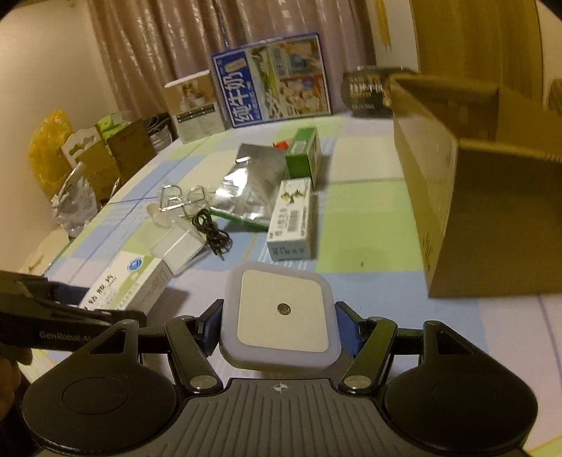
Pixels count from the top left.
The camera is separated from the white square night light seen at (282,312) by 125 millimetres.
The estimated depth of the point at (406,104) from the camera is 238 millimetres.
The z-distance from the camera to the point at (393,180) is 336 millimetres.
The direct distance between the point at (393,180) and the white square night light seen at (282,312) works out to 290 millimetres.
Between the point at (203,141) and the checked tablecloth seen at (369,218), the distance is 545 millimetres.
From the lens, the checked tablecloth seen at (369,218) is about 287 millimetres away.
Relative to the camera, the point at (104,156) sits at a depth of 1032 millimetres.
Looking through the camera, the point at (359,30) is about 1038 millimetres away.
